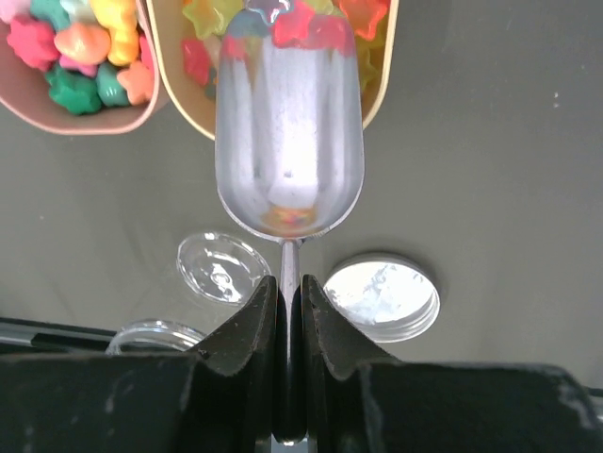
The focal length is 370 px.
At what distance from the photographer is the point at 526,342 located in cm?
29.1

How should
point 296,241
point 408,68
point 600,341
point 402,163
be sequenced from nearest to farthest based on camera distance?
point 296,241, point 408,68, point 402,163, point 600,341

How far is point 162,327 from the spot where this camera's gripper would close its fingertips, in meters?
0.101

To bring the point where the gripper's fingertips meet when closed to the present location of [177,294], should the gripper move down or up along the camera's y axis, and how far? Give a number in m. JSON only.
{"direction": "down", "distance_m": 0.038}

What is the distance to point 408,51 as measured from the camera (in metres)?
0.183

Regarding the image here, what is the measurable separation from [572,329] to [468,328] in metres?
0.073

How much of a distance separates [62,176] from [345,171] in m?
0.244

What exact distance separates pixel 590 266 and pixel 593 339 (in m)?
0.076

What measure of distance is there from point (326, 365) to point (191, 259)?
0.814 feet

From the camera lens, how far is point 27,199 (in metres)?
0.292

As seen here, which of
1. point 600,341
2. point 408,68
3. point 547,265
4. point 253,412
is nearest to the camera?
point 253,412

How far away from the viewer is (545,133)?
19.5cm

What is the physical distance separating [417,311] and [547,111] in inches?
6.29

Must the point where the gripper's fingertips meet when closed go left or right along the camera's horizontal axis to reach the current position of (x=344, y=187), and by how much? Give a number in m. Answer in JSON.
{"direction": "right", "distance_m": 0.018}

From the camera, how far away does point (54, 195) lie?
28.4cm

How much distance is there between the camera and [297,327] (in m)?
0.110

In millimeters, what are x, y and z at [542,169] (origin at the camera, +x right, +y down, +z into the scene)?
(136, -34, 207)

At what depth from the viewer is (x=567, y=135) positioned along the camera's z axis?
0.193 m

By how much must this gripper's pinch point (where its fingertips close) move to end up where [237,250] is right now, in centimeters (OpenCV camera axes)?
(-4.5, -0.4, 13.4)

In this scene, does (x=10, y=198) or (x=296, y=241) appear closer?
(x=296, y=241)

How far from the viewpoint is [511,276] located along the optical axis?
0.255 metres

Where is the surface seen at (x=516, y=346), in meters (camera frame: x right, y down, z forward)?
(0.174, 0.095, 0.295)

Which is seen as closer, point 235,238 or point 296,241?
point 296,241

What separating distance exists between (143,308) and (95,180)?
139mm

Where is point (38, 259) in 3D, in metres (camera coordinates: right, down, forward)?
(-0.242, 0.027, 0.335)

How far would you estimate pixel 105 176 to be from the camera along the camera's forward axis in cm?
26.3

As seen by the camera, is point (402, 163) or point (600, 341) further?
point (600, 341)
